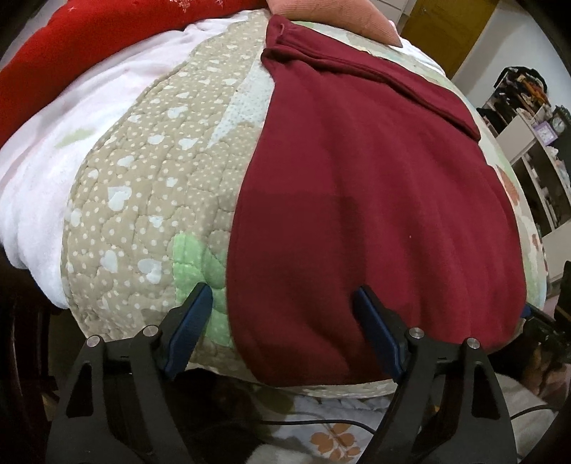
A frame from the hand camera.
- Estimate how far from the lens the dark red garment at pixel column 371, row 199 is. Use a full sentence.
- The distance between the lens and the dark red garment at pixel column 371, row 199 is 13.1cm.
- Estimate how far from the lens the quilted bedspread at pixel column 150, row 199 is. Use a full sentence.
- The distance between the lens and the quilted bedspread at pixel column 150, row 199 is 11.4cm.
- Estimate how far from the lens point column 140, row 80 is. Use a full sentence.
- The distance between the lens and point column 140, row 80 is 18.1cm.
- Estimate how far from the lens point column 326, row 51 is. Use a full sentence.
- The distance between the lens and point column 326, row 51 is 22.3cm.
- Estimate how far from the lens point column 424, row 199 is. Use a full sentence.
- The distance between the lens and point column 424, row 199 is 13.8cm.
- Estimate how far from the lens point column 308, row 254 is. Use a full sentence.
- The distance between the lens and point column 308, row 254 is 11.6cm.
